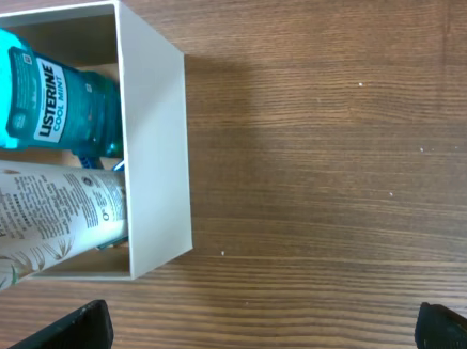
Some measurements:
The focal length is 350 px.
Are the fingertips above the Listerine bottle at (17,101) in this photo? no
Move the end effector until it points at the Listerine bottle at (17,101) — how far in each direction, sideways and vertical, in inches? 6.4 to the left, 1.3 up
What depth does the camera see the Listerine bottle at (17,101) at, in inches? 8.6
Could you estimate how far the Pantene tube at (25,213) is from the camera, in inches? 6.9
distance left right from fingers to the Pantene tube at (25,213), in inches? 5.0 to the left
